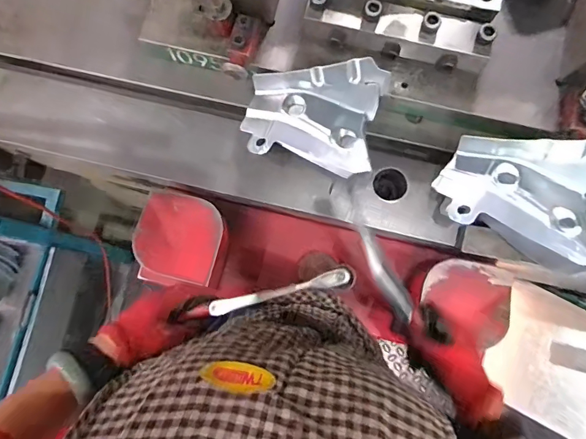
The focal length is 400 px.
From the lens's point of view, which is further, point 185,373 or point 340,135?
point 340,135

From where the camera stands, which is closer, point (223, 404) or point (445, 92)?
point (223, 404)

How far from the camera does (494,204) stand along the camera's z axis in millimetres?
514

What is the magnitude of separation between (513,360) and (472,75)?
0.59 m

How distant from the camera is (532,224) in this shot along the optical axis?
0.49m

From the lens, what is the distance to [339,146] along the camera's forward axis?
1.776 ft

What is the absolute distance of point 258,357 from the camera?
10.97 inches

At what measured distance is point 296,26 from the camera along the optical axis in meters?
0.59

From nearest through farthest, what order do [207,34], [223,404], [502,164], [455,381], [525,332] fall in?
[223,404]
[455,381]
[502,164]
[207,34]
[525,332]

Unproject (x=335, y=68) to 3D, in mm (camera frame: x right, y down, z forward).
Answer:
(58, -205, 537)

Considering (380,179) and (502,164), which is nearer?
(502,164)

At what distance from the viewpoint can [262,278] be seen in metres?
0.61

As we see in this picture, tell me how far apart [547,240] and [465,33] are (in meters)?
0.29

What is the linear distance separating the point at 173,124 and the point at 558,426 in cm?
87.8

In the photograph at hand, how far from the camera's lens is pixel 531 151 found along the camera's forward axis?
508 mm

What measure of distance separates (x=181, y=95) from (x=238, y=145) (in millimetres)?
123

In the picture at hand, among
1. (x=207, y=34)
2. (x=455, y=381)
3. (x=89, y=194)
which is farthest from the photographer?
(x=89, y=194)

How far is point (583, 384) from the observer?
0.75 meters

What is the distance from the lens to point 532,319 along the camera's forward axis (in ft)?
2.62

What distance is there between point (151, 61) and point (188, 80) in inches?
2.39

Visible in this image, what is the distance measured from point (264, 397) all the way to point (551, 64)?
0.60 m

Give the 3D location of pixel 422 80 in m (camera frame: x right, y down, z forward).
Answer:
(0.183, -0.196, 0.561)

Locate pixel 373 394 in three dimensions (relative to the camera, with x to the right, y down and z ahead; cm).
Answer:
(5.3, 11.6, 26.2)
